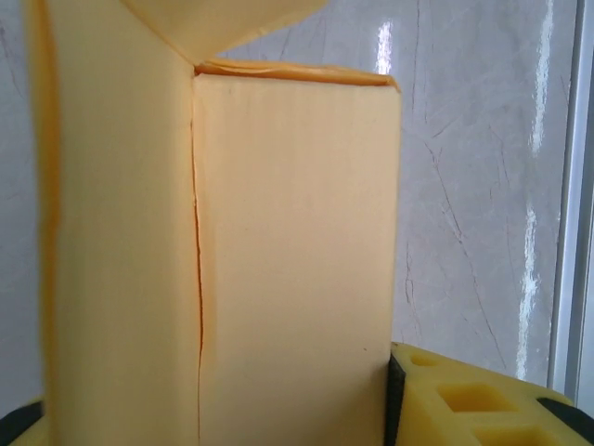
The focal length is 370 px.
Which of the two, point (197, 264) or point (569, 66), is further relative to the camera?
point (569, 66)

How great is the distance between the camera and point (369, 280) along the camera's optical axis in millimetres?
75

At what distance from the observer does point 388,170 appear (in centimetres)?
7.3

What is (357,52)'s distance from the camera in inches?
7.01

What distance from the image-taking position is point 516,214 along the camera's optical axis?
0.664 feet

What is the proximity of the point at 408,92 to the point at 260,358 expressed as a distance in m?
0.160

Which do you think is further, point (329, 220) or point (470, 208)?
point (470, 208)

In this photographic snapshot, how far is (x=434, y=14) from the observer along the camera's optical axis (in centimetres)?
18.3

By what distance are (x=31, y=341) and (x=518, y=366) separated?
0.846 feet

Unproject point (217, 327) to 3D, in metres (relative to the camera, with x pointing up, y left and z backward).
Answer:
(-0.020, 0.014, -0.071)

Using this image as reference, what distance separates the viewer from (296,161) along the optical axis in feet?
0.229

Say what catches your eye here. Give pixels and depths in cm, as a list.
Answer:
- paper box [297,231]: 7.2 cm

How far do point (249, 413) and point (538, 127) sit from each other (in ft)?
0.700

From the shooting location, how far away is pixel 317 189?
0.071 meters

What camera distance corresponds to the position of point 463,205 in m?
0.196

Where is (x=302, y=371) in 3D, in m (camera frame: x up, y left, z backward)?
(-0.030, -0.002, -0.074)

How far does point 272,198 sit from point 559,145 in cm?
20.8

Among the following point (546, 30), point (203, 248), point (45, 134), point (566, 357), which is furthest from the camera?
point (566, 357)
